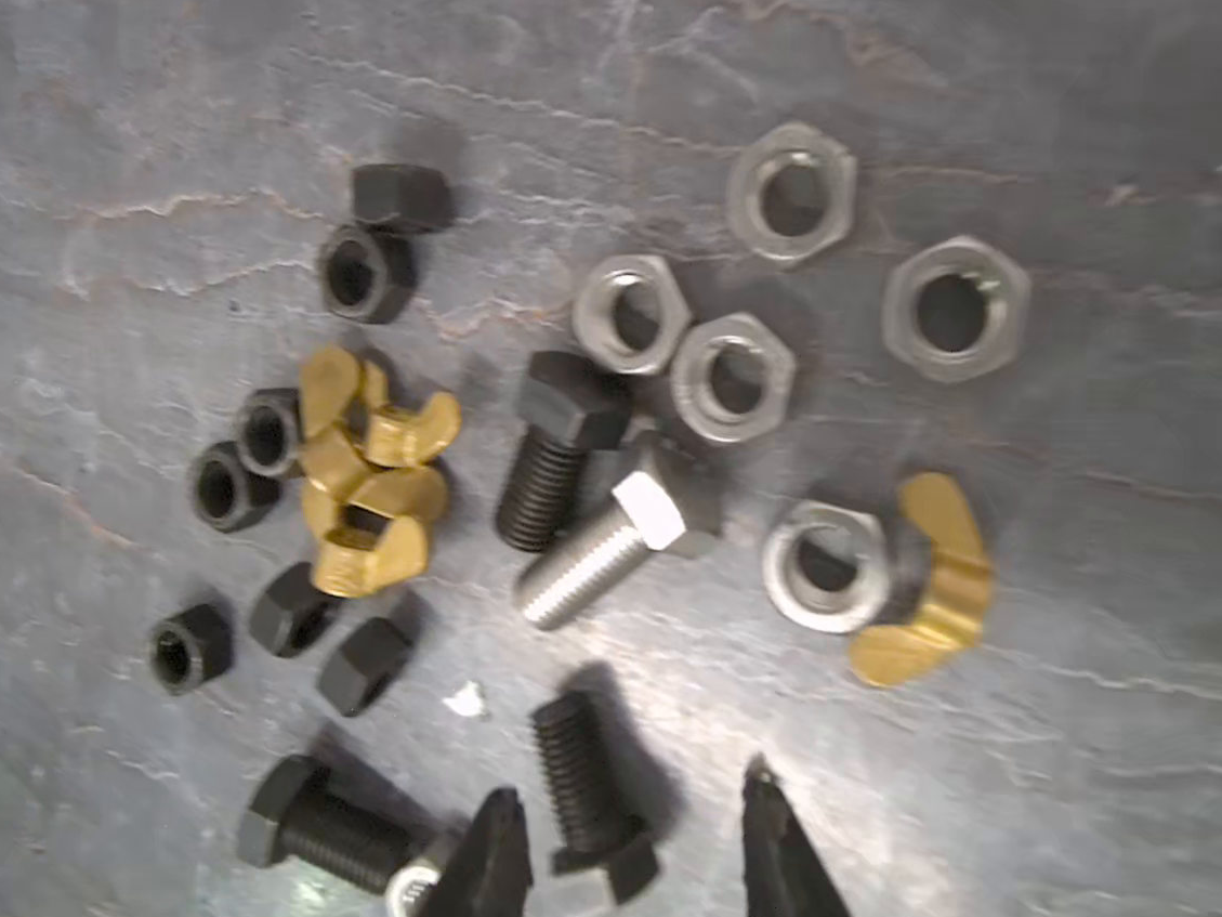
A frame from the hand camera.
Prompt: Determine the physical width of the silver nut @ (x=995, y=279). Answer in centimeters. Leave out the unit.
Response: 2.6

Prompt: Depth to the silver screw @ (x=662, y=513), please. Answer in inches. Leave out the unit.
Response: 5.7

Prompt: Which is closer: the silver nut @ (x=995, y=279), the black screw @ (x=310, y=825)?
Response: silver nut

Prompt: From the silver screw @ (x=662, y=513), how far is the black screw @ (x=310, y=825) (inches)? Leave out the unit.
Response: 5.1

